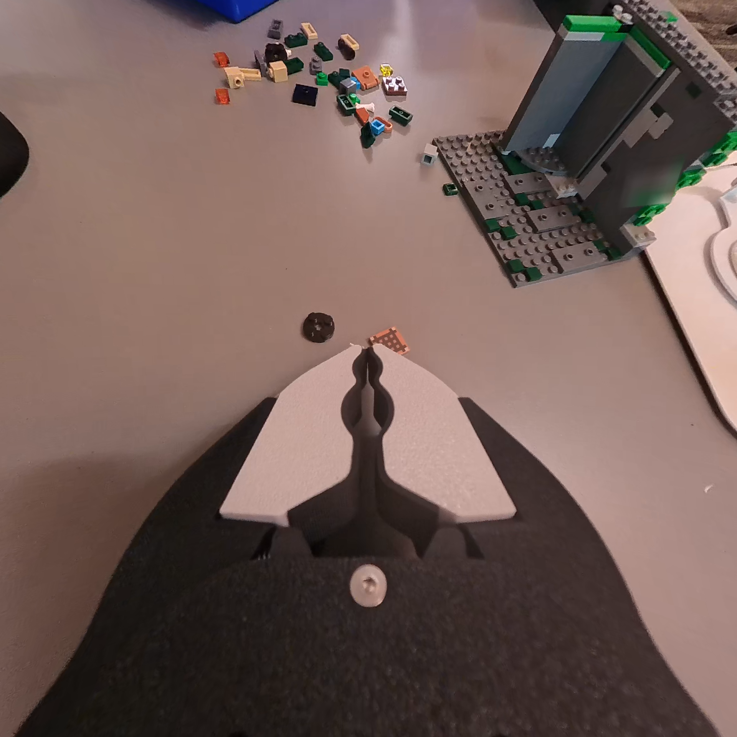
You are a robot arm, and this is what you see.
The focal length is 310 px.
The surface at [90, 370] — depth? Round it. Reply in plain English.
I'd estimate 14 centimetres.
Is the surface at [465, 137] located more distant from the camera compared to the surface at [278, 364]? (Y/N)
Y
Estimate the distance between the camera and the surface at [187, 291]. Round it. Reply in plain English.
It's 16 centimetres away.
What's the distance from my viewpoint to the surface at [503, 350]? Round it. Reply in plain English.
Estimated at 17 centimetres.
How far does the surface at [82, 488] lie from the point of view of this shot? Round it. Reply in plain English.
Close to 12 centimetres.
Distance of the surface at [278, 364] relative to the surface at [503, 350]? Round it. Reply in plain English.
approx 12 centimetres
